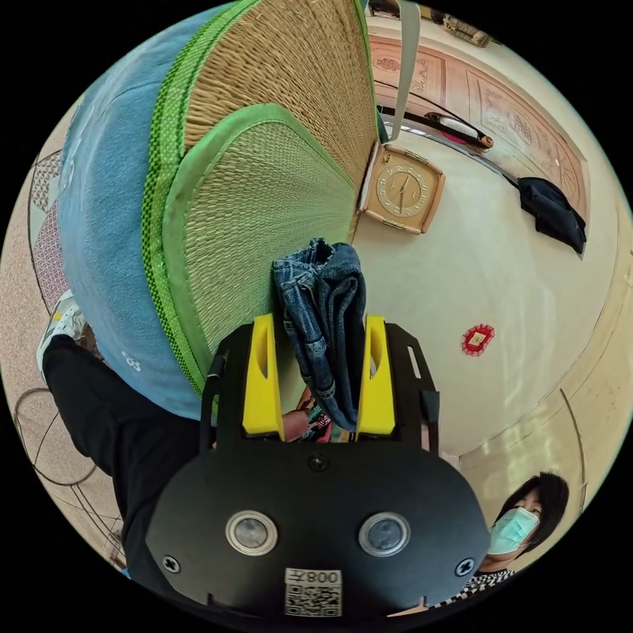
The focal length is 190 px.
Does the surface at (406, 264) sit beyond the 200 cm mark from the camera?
No.

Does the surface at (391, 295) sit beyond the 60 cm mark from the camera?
Yes.

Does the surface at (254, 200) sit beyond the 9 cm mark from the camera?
Yes.

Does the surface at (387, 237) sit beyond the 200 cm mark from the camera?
No.

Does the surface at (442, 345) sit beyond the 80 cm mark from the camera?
Yes.

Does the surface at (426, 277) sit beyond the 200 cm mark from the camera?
No.

